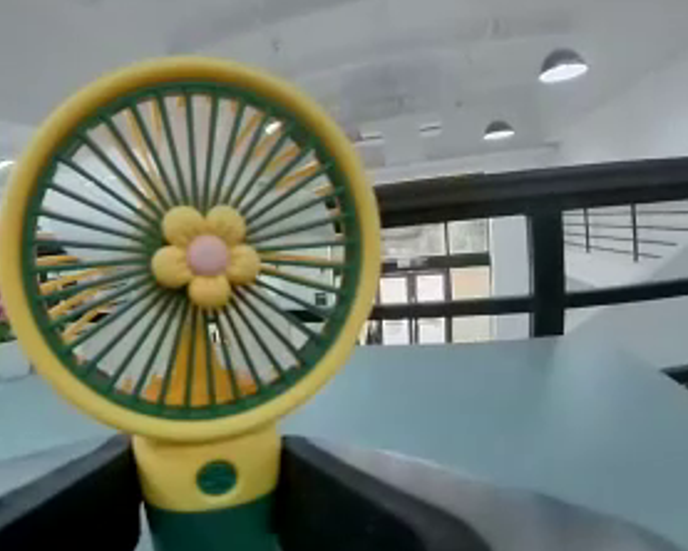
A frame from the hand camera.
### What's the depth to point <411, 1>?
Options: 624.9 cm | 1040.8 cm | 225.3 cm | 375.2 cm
375.2 cm

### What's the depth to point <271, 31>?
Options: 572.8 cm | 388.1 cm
388.1 cm

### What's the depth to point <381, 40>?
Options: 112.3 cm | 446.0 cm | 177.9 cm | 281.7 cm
446.0 cm

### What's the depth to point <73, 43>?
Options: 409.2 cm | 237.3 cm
237.3 cm

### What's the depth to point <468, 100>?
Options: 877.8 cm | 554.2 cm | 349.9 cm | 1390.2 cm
554.2 cm

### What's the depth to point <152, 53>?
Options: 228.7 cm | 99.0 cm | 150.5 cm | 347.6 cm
347.6 cm

